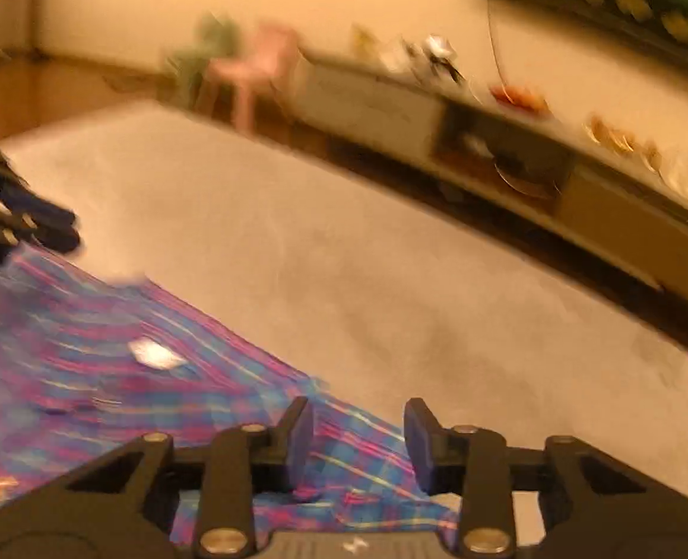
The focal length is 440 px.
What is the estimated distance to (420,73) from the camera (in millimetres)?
1501

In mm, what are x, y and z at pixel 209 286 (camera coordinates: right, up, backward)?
(-105, -5, -334)

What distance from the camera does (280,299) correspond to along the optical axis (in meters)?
0.34

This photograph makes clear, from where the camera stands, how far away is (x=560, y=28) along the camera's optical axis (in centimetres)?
134.7

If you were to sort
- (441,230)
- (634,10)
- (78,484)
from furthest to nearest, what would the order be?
(634,10) → (441,230) → (78,484)

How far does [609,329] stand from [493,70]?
61.74 inches

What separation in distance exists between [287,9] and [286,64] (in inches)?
12.87

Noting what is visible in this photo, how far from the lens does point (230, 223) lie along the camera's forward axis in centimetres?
41.0

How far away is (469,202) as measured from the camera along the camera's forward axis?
1.66 meters

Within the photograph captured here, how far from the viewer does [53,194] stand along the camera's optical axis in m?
0.42

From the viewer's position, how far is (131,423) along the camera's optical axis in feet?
0.72

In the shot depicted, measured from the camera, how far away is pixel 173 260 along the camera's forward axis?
1.164 ft

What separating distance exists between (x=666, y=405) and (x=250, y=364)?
1.137 ft

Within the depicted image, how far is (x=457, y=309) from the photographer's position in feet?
1.17

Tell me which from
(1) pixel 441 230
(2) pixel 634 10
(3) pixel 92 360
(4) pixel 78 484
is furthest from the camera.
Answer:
(2) pixel 634 10

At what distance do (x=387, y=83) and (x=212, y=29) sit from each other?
129.3 centimetres

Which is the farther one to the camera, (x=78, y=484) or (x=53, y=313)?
(x=53, y=313)

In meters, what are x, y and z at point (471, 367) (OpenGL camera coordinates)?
(0.092, -0.063, -0.307)

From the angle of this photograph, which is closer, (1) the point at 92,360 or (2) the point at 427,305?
(1) the point at 92,360

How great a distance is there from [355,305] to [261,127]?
72.57 inches

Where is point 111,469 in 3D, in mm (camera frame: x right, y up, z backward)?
(-46, -36, -72)

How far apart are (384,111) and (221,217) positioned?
1.39m

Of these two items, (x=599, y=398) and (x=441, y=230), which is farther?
(x=441, y=230)
